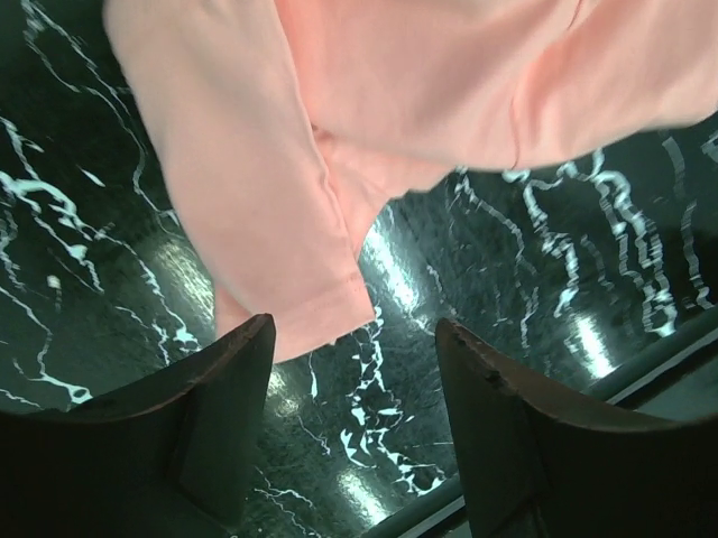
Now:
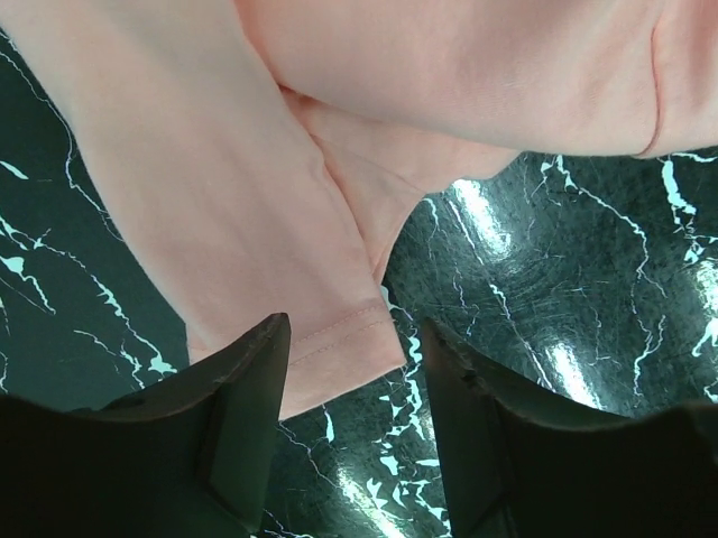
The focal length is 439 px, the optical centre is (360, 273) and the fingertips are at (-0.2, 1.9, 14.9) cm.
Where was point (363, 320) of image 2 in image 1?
[348, 287]
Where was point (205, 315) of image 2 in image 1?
[239, 283]
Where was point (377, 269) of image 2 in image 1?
[355, 252]
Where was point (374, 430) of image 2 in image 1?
[347, 385]
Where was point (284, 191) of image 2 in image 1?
[301, 194]
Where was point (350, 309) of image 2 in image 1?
[338, 280]
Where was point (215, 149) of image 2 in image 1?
[259, 167]
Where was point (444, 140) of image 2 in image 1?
[403, 163]
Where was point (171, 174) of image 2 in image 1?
[225, 182]
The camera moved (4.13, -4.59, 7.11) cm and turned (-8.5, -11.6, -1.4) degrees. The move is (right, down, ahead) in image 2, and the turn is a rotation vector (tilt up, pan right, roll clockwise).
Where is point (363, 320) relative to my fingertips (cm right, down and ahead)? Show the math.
In image 1: (348, 287)
Lens distortion: small
Without the rotation = (348, 287) rotated by (8.5, 11.6, 1.4) degrees = (439, 222)
Shift in y = 222 - 320 = -98 px
Pixels from centre = 222 - 273 = -51 px
Depth = (focal length * move down - pixels from centre * move ahead) / shift = (439 * (-4.59) - (-51) * 7.11) / (-98) = (-2015.01 - (-362.61)) / (-98) = -1652.4 / (-98) = 16.9 cm
Right of the camera = (x - centre x) * depth / focal length = (363 - 360) * 16.9 / 439 = 0.1 cm
Down from the camera = (y - centre y) * depth / focal length = (320 - 273) * 16.9 / 439 = 1.8 cm
From the fingertips = (right, down, depth) - fingertips = (0.1, 1.8, 16.9) - (-0.2, 1.9, 14.9) = (0.3, -0.1, 2.0) cm
Would closing now pinch that exact spot? maybe
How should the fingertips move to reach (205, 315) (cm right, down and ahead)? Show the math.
In image 1: (239, 283)
Lens distortion: small
Without the rotation = (239, 283) rotated by (8.5, 11.6, 1.4) degrees = (331, 216)
Shift in x = 331 - 205 = 126 px
Pixels from centre = 331 - 360 = -29 px
Depth = (focal length * move right - pixels from centre * move ahead) / shift = (439 * 4.13 - (-29) * 7.11) / 126 = (1813.07 - (-206.19)) / 126 = 2019.26 / 126 = 16.0 cm
Right of the camera = (x - centre x) * depth / focal length = (205 - 360) * 16.0 / 439 = -5.6 cm
Down from the camera = (y - centre y) * depth / focal length = (315 - 273) * 16.0 / 439 = 1.5 cm
From the fingertips = (right, down, depth) - fingertips = (-5.6, 1.5, 16.0) - (-0.2, 1.9, 14.9) = (-5.4, -0.4, 1.1) cm
Would closing now pinch that exact spot? no
